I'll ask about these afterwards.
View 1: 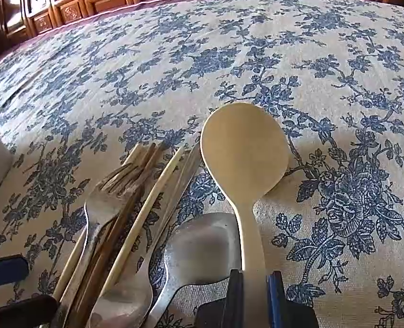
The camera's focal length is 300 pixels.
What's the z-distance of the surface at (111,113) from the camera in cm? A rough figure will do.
27 cm
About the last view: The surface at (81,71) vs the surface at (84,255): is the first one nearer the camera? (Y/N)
N
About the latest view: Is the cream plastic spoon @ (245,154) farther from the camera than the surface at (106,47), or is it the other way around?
The surface at (106,47)
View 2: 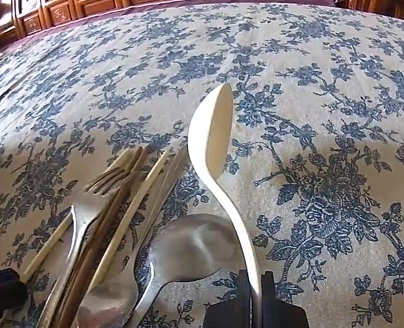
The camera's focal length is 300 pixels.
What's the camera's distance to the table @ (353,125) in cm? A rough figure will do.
21 cm
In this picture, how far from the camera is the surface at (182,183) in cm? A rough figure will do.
19 cm
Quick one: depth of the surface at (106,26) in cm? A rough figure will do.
53 cm
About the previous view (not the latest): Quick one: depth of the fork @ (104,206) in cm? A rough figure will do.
18 cm
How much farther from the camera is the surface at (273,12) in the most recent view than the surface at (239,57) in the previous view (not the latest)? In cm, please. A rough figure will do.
14 cm
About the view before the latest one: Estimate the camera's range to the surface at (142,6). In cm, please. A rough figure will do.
103 cm
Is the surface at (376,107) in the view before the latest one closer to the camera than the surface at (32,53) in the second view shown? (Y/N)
Y
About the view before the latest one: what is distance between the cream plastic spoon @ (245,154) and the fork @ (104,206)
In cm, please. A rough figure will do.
9 cm
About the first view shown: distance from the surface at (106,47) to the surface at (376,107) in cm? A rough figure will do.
39 cm
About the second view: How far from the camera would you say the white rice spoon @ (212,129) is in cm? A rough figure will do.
16 cm
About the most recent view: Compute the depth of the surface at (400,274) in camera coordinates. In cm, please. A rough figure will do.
12 cm
